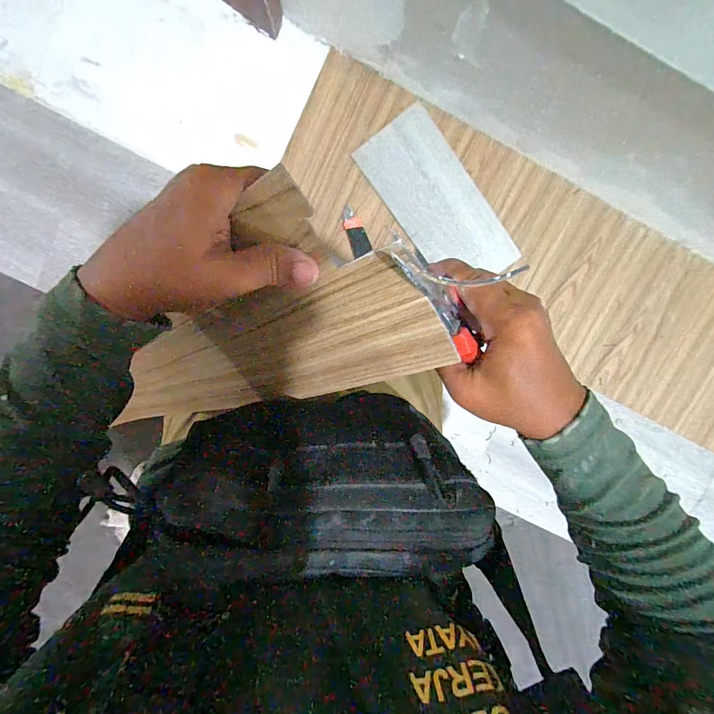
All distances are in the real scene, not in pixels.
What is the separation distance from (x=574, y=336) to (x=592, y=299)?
0.076m

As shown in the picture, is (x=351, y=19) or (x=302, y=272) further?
(x=351, y=19)

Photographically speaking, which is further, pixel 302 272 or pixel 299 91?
pixel 299 91

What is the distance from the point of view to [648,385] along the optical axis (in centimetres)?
72.6

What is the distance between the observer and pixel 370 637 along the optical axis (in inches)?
10.65

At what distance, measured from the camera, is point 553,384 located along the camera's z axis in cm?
24.2

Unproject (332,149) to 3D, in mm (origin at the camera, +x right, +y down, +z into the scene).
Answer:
(-44, -367, 658)

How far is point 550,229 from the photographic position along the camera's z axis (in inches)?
26.87

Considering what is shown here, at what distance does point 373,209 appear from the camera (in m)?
0.676

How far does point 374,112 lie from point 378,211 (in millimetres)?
163

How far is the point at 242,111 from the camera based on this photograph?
65.9cm

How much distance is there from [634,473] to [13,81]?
3.349ft

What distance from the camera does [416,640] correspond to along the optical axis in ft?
0.704

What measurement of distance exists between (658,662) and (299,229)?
0.367 metres

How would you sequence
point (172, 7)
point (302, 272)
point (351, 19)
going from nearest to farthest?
point (302, 272) → point (351, 19) → point (172, 7)

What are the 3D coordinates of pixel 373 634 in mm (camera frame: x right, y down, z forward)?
(12, 203, 273)

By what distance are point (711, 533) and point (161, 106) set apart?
4.555ft

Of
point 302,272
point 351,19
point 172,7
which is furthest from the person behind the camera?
point 172,7

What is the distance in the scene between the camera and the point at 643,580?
0.258 m

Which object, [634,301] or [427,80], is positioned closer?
[427,80]

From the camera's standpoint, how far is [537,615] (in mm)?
724

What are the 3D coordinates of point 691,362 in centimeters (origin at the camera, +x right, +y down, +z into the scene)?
(64.4, 1.0, 71.9)

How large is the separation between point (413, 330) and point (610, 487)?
17.0 cm
